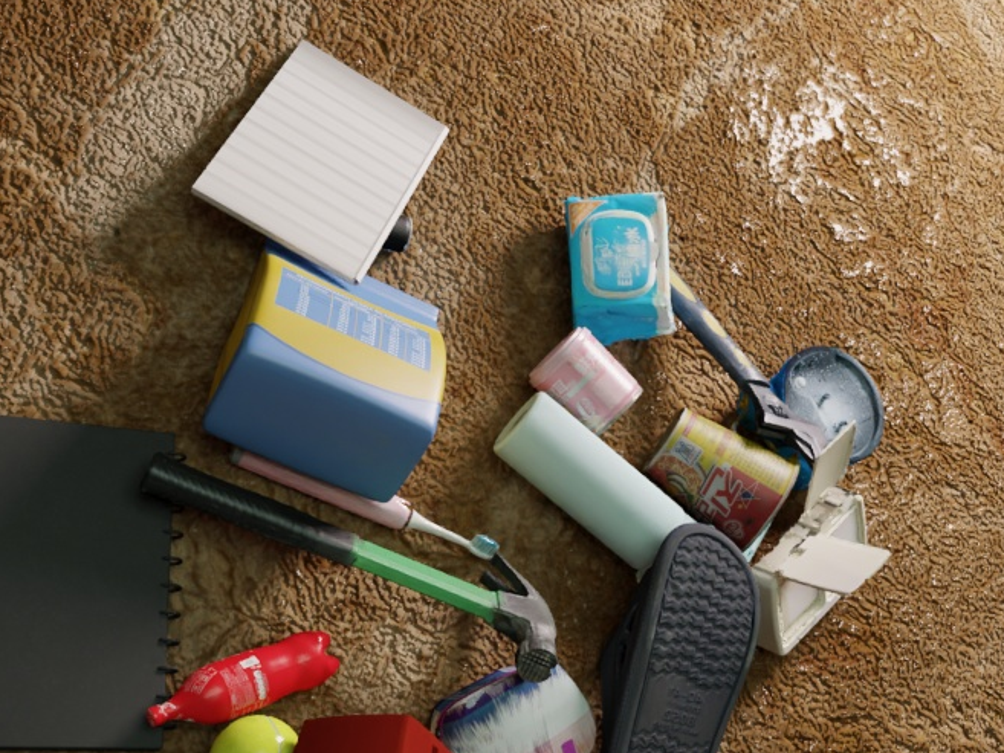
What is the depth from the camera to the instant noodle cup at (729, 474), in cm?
122.1
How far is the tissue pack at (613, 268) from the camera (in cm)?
123.6
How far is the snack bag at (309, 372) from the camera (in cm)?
108.4
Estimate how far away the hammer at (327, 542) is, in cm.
103.6
